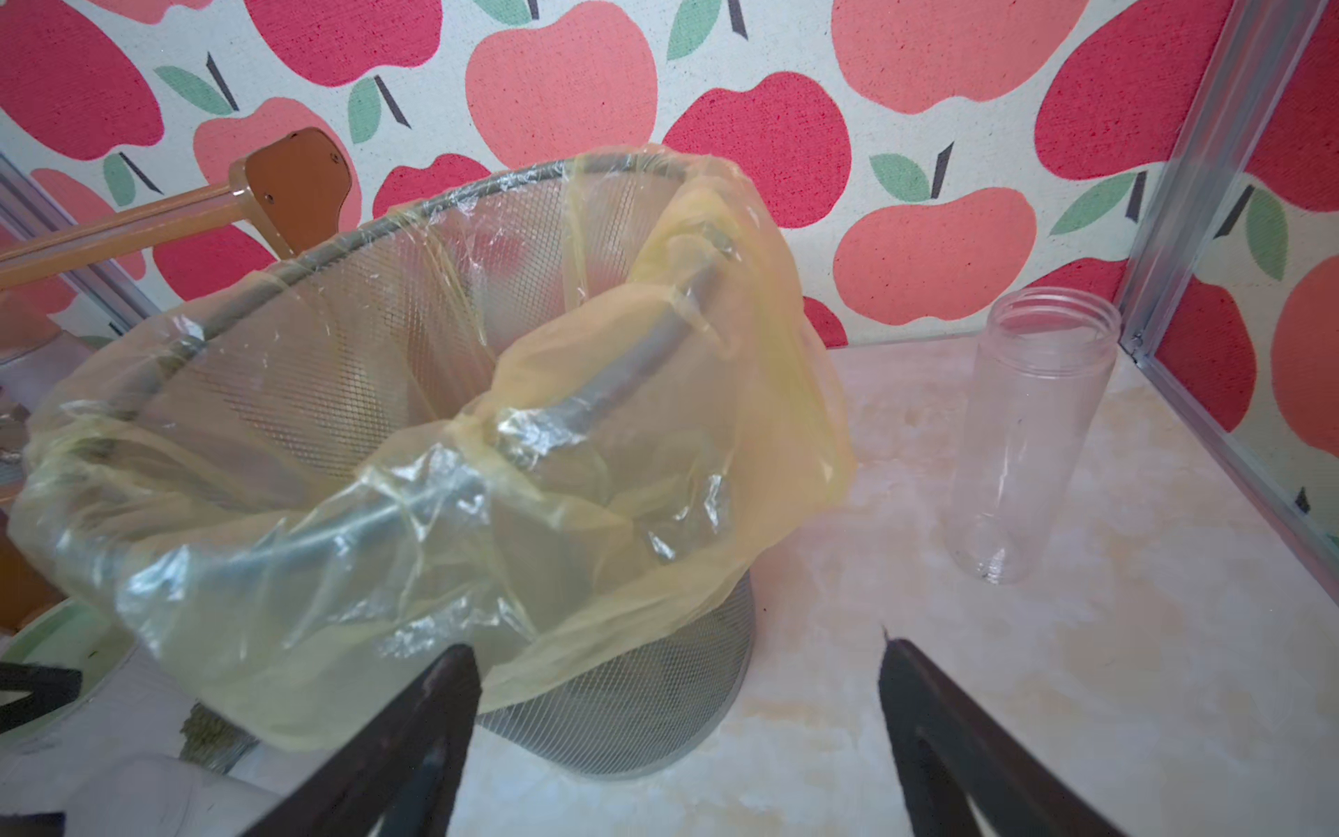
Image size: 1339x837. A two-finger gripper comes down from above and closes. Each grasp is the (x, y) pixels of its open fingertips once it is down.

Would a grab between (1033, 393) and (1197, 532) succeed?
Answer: No

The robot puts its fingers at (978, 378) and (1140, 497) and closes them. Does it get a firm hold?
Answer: No

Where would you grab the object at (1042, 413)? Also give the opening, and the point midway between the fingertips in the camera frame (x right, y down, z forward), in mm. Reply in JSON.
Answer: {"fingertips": [[955, 351], [1136, 389]], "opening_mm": 78, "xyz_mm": [193, -18, 247]}

